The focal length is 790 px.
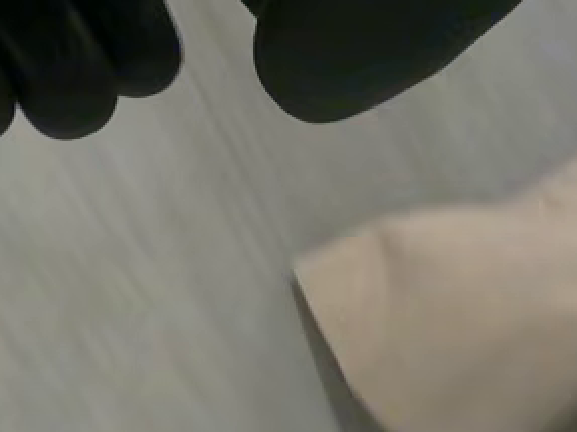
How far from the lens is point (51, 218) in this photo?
49.8cm

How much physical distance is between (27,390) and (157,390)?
8.6 centimetres

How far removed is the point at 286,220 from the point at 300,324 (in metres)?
0.073

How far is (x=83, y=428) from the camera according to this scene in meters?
0.507

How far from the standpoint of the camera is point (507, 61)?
655 millimetres

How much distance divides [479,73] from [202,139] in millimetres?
239

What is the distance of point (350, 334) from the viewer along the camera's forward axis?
56.7 cm

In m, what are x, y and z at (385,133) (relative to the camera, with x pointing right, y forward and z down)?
(0.069, 0.601, -0.062)

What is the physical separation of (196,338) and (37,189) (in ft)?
0.479

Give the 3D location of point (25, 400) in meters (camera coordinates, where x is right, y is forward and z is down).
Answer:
(-0.167, 0.492, 0.118)

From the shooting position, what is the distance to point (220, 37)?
0.547 meters

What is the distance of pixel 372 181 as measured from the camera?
594mm

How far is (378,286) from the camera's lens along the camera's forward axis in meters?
0.571

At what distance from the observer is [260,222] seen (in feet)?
1.827

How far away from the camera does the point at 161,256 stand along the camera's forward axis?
0.528 metres

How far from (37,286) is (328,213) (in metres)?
0.211

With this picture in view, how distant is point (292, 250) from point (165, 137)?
12.0 centimetres

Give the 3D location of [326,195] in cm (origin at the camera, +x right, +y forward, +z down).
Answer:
(2.6, 57.8, -1.5)
